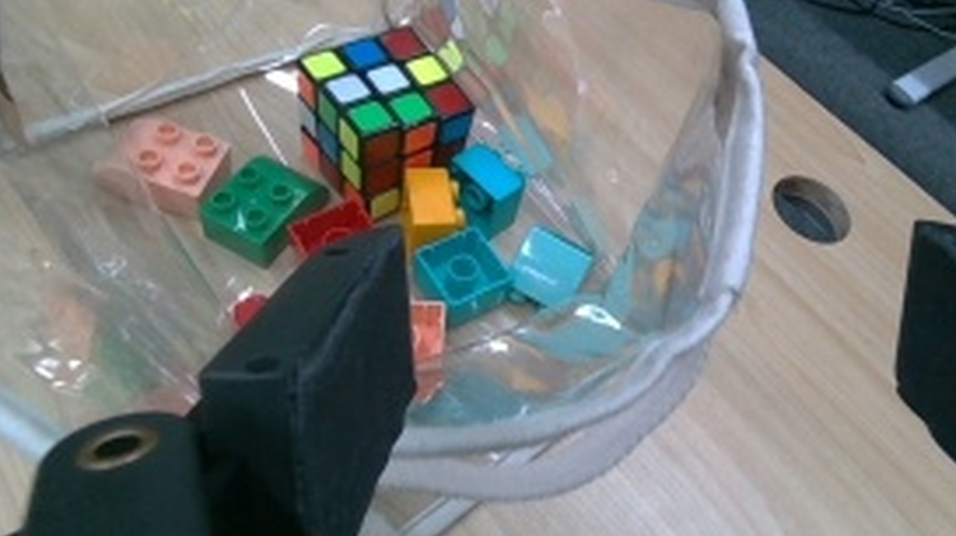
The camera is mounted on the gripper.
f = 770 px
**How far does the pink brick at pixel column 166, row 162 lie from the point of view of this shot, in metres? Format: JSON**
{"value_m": 0.320}

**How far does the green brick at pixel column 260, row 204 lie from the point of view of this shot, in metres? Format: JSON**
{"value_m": 0.321}

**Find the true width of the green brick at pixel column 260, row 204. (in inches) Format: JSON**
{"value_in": 1.7}

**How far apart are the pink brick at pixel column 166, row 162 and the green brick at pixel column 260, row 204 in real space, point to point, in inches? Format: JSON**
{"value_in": 1.7}

